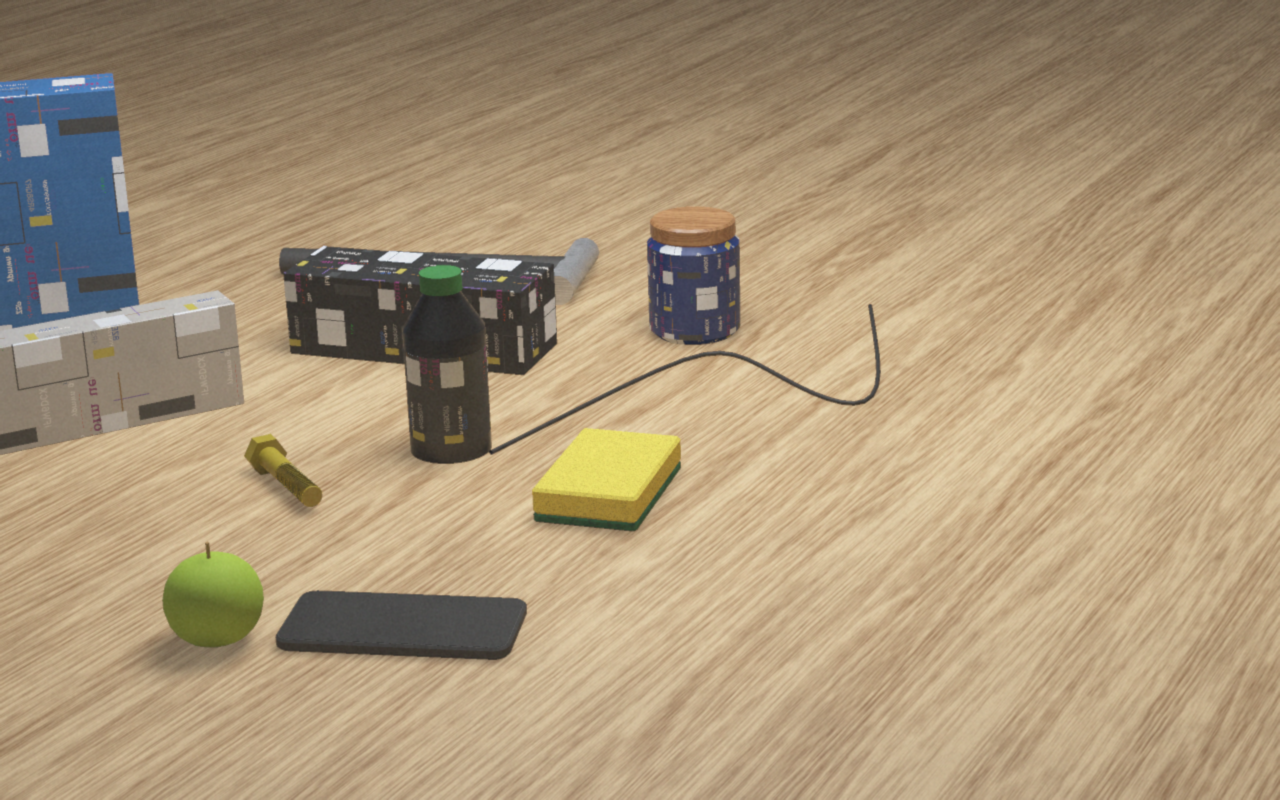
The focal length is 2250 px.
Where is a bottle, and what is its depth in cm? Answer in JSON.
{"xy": [446, 372], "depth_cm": 159.0}
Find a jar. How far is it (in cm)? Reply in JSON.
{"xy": [693, 275], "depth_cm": 180.5}
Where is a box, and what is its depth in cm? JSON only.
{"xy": [385, 289], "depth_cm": 179.0}
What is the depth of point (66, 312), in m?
1.868
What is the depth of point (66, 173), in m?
1.828
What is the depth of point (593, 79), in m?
2.719
